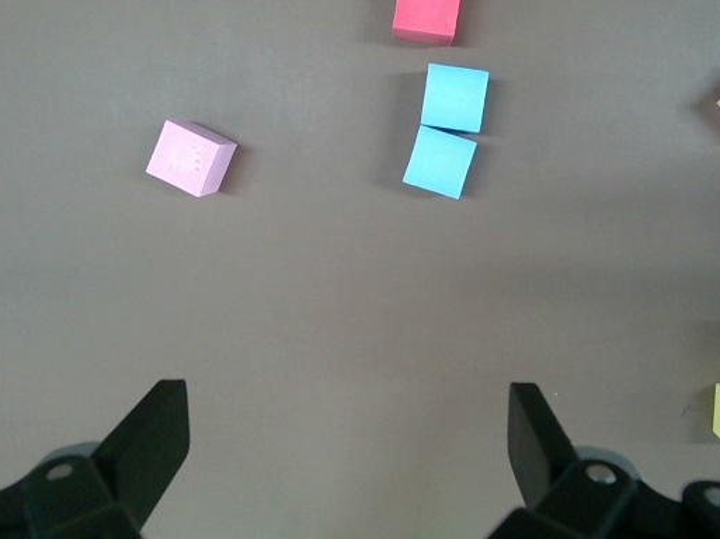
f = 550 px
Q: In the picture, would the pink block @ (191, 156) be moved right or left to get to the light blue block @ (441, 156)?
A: Right.
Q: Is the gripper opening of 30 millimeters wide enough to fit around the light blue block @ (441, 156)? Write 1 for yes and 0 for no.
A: 0
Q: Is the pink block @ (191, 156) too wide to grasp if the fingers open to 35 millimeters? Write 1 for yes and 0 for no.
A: 1
